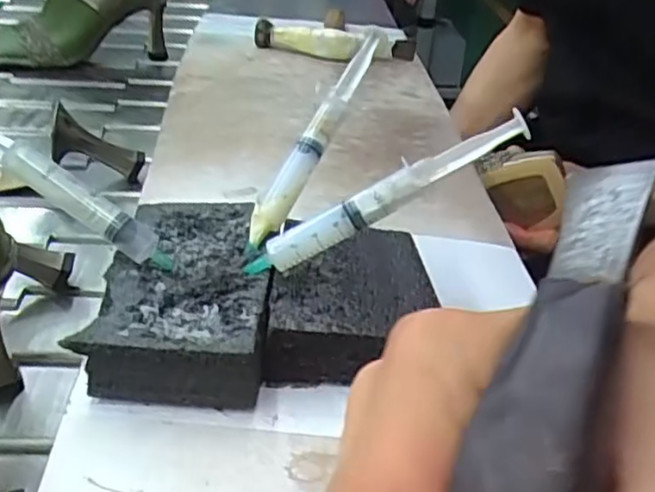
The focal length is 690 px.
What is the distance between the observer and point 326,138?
379mm

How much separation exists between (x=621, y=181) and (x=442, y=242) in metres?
0.282

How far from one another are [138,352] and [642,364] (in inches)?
8.31

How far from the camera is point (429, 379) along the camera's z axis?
137mm

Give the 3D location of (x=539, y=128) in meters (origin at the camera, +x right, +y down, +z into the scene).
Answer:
(0.242, -0.134, 0.781)

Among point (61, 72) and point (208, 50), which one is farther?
point (61, 72)

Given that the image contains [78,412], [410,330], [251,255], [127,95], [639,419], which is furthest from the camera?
[127,95]

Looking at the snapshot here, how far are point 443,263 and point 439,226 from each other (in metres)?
0.025

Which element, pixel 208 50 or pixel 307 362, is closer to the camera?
pixel 307 362

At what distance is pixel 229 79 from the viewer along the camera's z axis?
2.131 ft

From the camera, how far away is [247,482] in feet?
0.916

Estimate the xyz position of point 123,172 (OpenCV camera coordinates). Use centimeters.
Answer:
(-17.5, -6.3, 58.8)

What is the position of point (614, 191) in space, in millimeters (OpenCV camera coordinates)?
(70, -13, 168)

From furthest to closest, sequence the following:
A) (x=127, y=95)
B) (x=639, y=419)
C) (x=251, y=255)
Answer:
(x=127, y=95)
(x=251, y=255)
(x=639, y=419)

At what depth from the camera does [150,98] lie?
2.431 ft

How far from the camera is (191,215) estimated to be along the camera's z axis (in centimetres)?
38.4

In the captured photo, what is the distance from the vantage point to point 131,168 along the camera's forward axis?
58.6cm

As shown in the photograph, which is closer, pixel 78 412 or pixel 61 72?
pixel 78 412

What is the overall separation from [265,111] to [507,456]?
1.636 ft

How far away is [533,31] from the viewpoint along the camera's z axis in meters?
0.857

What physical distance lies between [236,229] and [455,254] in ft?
0.506

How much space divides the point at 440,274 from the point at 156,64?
52.9 cm

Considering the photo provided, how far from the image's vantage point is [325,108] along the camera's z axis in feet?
1.242
